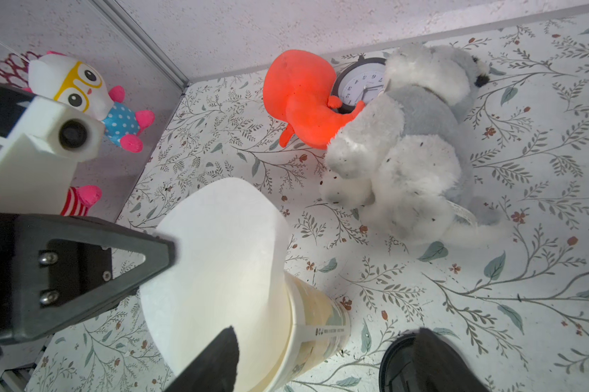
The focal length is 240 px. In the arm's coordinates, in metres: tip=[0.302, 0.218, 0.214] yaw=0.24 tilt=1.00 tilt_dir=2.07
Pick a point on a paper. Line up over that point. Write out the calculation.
Paper: at (217, 257)
Where the gripper would land: (395, 344)
Error right in the image ≈ -0.080 m
Error up in the image ≈ 0.044 m
Image right, in the arm's axes = (cos(yaw), sin(yaw)) = (cos(0.24), sin(0.24)) = (0.971, 0.238)
Image up, in the arm's axes = (-sin(yaw), cos(yaw)) = (-0.238, 0.971)
Move = error right · image right + error up · image up = -0.080 · (0.971, 0.238) + 0.044 · (-0.238, 0.971) = (-0.088, 0.024) m
Goal = tip + move = (0.302, 0.218) + (-0.088, 0.024) = (0.214, 0.242) m
Length of the move = √((-0.088)² + 0.024²) = 0.091 m
Lined up already (within 0.02 m)? 0.091 ≥ 0.02, so no
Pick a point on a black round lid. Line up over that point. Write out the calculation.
Black round lid: at (397, 375)
Where the gripper would land: (395, 344)
Error right in the image ≈ 0.000 m
Error up in the image ≈ -0.026 m
Image right, in the arm's axes = (cos(yaw), sin(yaw)) = (cos(0.24), sin(0.24)) = (0.971, 0.238)
Image up, in the arm's axes = (-sin(yaw), cos(yaw)) = (-0.238, 0.971)
Move = error right · image right + error up · image up = 0.000 · (0.971, 0.238) + (-0.026) · (-0.238, 0.971) = (0.006, -0.025) m
Goal = tip + move = (0.302, 0.218) + (0.006, -0.025) = (0.308, 0.193) m
Length of the move = √(0.006² + (-0.025)²) = 0.026 m
Lined up already (within 0.02 m)? 0.026 ≥ 0.02, so no
